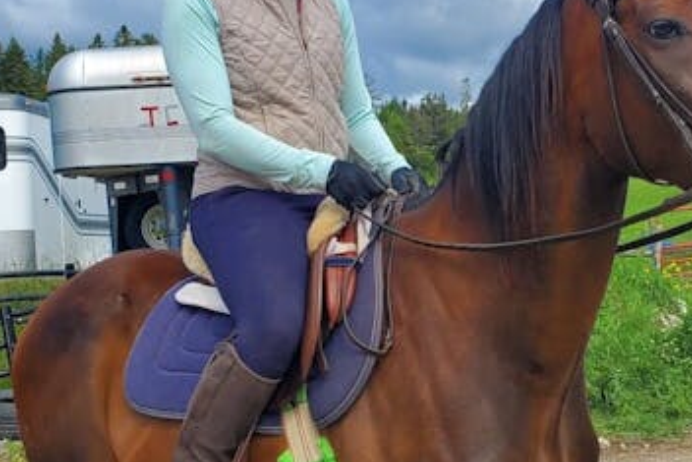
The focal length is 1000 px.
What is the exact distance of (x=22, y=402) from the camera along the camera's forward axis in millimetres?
3642

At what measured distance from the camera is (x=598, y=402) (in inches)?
337

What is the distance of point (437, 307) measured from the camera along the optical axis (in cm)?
265

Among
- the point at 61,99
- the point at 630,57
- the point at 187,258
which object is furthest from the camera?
the point at 61,99

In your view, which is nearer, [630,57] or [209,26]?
[630,57]

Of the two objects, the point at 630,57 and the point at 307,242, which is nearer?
the point at 630,57

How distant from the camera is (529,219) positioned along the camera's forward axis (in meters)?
2.50

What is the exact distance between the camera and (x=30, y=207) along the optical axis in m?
18.5

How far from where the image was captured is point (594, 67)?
230cm

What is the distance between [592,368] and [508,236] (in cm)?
659

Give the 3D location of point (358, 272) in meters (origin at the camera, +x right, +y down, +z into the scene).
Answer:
(0.04, 0.11, 2.79)

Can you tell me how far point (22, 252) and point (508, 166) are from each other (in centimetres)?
1701

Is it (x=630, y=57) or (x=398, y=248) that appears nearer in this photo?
(x=630, y=57)

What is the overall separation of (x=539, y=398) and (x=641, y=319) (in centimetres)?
826

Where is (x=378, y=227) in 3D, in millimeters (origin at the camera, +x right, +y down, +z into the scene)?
(93, -11, 2831)

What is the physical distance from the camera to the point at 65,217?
754 inches

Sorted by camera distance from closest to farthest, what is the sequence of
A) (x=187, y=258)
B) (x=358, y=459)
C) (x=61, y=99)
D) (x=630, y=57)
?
(x=630, y=57) → (x=358, y=459) → (x=187, y=258) → (x=61, y=99)

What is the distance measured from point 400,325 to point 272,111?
2.50 ft

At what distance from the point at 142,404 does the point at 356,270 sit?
0.83 m

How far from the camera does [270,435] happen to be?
2.80 m

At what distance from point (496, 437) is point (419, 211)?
69cm

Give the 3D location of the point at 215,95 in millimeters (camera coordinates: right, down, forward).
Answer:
(-363, -379, 2835)

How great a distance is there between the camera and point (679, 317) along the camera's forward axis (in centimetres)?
1106
